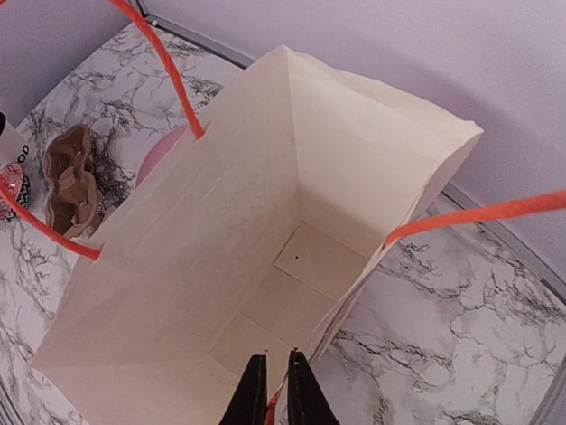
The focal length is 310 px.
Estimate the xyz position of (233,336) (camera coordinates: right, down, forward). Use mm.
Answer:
(-54, 136, 322)

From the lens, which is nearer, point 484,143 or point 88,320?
point 88,320

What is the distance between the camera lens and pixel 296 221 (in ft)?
1.117

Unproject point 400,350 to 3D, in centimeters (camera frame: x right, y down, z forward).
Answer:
(14.1, 16.4, 33.0)

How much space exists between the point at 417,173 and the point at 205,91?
42.0cm

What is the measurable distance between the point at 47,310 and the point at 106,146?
0.294 m

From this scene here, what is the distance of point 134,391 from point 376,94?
0.230 meters

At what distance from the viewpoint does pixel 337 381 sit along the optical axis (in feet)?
1.060

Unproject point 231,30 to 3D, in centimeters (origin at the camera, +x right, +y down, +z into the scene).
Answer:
(-9.3, -33.6, 50.4)

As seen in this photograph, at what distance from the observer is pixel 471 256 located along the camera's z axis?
0.364 metres

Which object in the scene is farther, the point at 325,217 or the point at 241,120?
the point at 325,217

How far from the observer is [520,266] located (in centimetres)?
35.0

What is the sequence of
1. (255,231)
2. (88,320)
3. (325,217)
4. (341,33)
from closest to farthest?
1. (88,320)
2. (255,231)
3. (325,217)
4. (341,33)

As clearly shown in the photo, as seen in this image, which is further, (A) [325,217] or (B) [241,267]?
(A) [325,217]

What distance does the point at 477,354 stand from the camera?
0.315 metres

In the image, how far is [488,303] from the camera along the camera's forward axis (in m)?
0.338

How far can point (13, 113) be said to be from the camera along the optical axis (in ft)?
1.770

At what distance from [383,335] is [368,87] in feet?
0.938

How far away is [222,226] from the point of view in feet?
0.681

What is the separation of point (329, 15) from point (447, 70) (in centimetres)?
16.2

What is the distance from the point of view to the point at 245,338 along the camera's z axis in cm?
32.1

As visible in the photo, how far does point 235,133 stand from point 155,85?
1.479ft

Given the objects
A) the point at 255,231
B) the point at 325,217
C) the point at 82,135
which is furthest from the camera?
the point at 82,135
